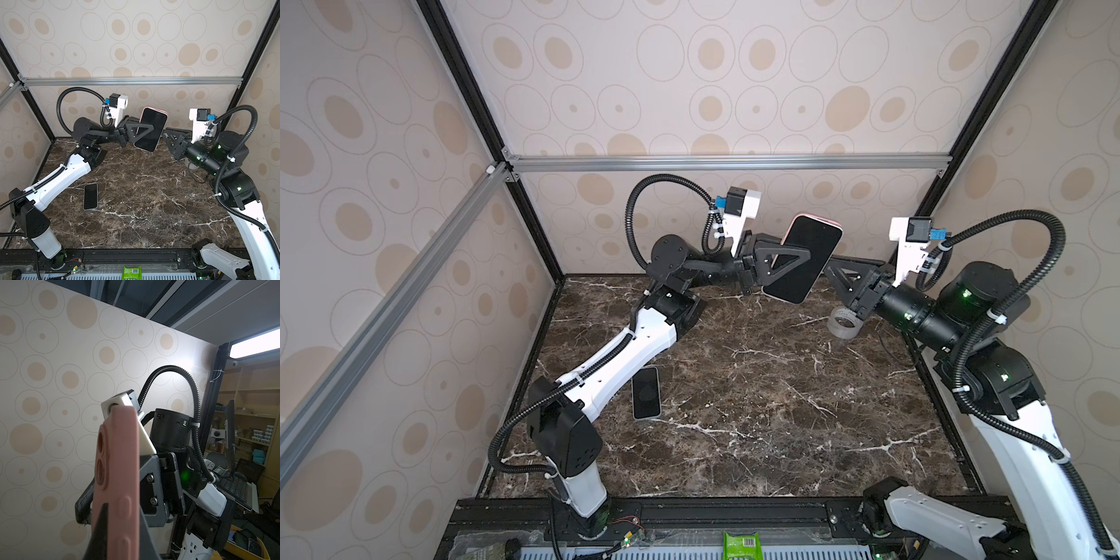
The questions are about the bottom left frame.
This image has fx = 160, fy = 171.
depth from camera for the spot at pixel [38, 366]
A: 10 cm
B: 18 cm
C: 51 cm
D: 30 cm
C
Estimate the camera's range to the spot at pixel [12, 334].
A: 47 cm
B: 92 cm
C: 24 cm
A
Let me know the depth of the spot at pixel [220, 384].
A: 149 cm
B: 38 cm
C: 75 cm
C
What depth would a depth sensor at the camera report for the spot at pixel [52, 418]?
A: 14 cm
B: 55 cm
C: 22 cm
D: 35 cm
B
